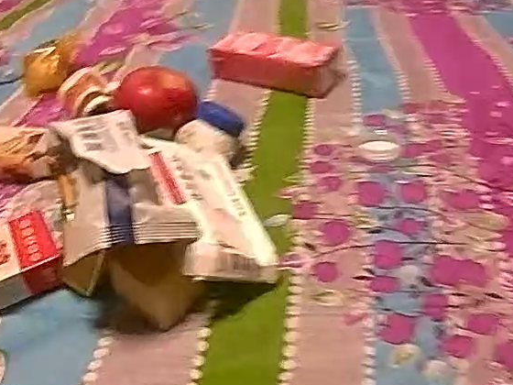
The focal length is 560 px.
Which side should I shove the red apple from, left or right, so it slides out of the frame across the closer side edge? right
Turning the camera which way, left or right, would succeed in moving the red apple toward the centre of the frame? left
